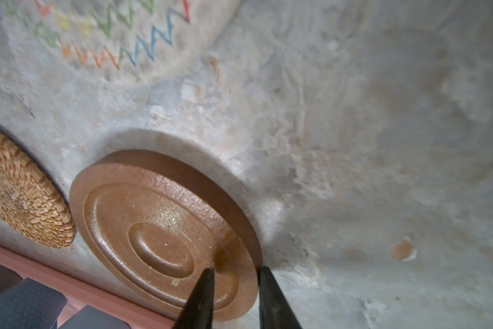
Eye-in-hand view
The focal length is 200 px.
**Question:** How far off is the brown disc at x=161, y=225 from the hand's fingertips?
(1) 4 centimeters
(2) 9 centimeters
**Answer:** 1

